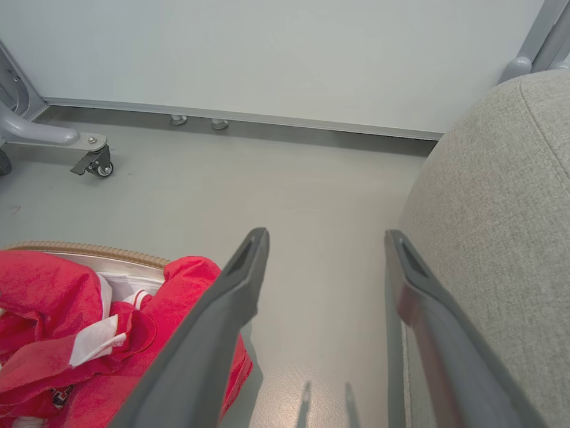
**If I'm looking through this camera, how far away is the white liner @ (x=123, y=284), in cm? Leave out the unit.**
36.1

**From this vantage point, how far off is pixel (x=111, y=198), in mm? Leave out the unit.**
596

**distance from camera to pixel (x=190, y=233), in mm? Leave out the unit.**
532

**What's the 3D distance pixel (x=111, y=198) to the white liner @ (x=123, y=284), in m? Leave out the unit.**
0.299

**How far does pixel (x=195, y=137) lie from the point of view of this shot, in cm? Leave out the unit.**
69.4

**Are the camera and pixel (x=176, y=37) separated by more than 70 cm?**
No.

